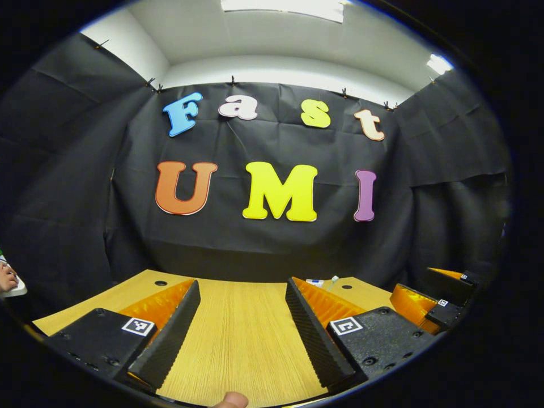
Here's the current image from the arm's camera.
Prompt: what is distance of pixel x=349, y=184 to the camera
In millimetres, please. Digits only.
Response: 599

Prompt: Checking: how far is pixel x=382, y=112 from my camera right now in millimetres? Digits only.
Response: 627

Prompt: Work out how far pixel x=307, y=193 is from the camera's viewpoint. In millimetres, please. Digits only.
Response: 604

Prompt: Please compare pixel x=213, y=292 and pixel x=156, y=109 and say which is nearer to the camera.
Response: pixel x=213, y=292

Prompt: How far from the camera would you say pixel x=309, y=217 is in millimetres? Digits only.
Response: 591

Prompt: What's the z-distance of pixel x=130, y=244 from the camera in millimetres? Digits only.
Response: 475

